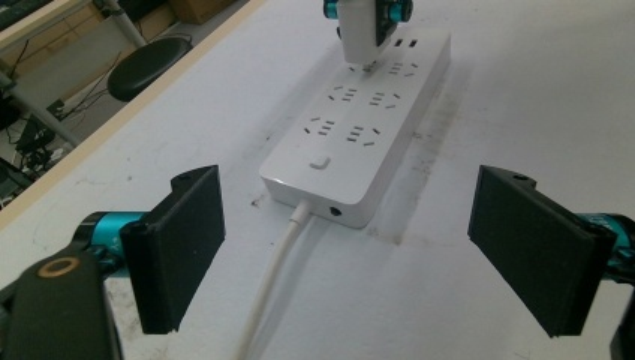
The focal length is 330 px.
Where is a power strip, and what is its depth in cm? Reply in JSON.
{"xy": [330, 167], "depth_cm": 23.2}
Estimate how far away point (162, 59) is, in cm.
107.6
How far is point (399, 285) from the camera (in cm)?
19.8
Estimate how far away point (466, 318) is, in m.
0.18
